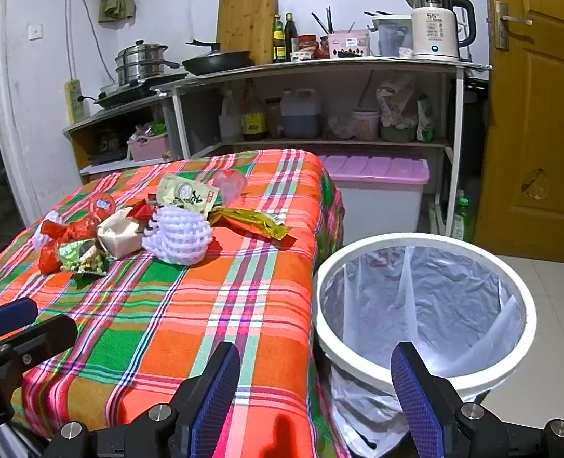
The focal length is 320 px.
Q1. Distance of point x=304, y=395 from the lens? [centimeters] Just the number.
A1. 18.4

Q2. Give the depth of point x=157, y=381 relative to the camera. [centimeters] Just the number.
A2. 18.4

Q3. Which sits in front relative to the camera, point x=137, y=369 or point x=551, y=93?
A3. point x=137, y=369

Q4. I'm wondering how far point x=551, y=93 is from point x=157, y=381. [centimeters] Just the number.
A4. 127.3

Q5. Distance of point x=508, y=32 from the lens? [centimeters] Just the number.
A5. 70.3

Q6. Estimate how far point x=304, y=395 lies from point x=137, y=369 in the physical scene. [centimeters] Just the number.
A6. 11.8

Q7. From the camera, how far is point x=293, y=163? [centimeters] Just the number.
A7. 57.1

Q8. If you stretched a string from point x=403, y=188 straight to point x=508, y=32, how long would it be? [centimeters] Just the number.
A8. 69.6

